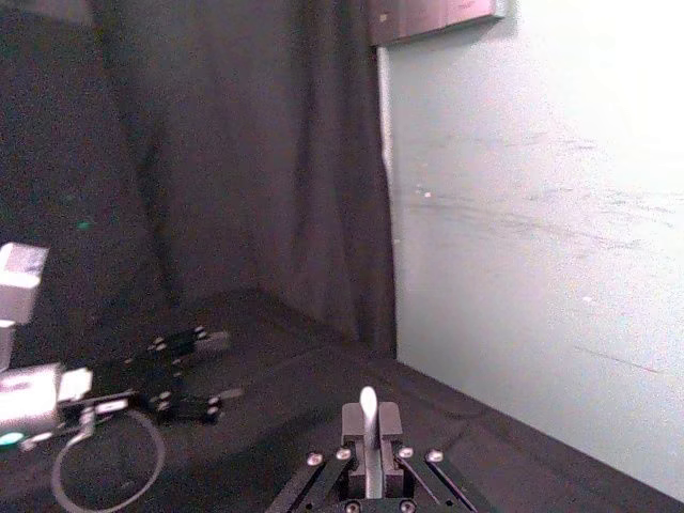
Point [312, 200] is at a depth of 91.0 cm.
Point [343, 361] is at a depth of 61.4 cm.
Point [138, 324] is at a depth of 79.1 cm.
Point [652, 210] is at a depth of 57.8 cm.
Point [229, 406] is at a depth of 52.8 cm.
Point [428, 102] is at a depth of 80.6 cm.
